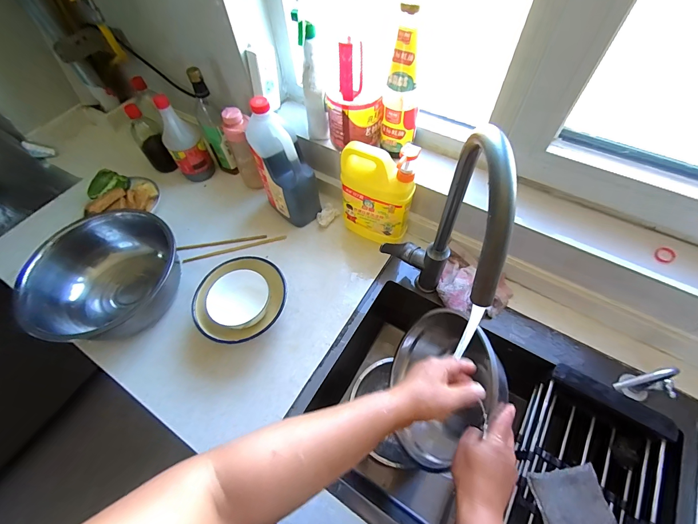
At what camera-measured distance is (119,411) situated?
144.0cm

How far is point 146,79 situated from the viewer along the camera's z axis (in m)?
0.862

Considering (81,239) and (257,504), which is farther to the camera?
(81,239)

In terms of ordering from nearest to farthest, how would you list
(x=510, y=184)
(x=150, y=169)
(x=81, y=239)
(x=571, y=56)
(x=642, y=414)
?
(x=510, y=184)
(x=571, y=56)
(x=642, y=414)
(x=81, y=239)
(x=150, y=169)

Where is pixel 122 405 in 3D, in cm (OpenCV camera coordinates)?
(-102.4, 64.9, 144.6)

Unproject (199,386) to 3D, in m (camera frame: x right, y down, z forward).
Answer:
(-0.277, 0.232, 0.592)

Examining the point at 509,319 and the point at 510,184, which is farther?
the point at 509,319

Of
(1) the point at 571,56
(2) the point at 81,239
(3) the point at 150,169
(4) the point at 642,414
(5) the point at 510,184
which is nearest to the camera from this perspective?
(5) the point at 510,184

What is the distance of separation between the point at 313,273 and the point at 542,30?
1.856ft

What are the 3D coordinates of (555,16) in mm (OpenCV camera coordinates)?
(277, -330, 430)

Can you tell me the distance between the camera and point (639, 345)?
62.7 centimetres

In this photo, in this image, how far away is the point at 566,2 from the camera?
0.414 metres

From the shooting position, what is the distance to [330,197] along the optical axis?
2.626ft

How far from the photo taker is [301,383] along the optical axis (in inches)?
22.93

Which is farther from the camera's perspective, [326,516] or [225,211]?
[225,211]

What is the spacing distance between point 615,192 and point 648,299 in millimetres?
200

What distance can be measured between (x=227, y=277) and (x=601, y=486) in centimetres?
77.6

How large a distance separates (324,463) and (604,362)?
23.12 inches

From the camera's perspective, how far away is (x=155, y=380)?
58.7cm

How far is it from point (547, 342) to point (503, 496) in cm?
32.9

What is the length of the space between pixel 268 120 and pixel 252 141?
0.057 meters

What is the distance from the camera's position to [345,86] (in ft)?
1.844

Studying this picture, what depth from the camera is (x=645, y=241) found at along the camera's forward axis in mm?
556
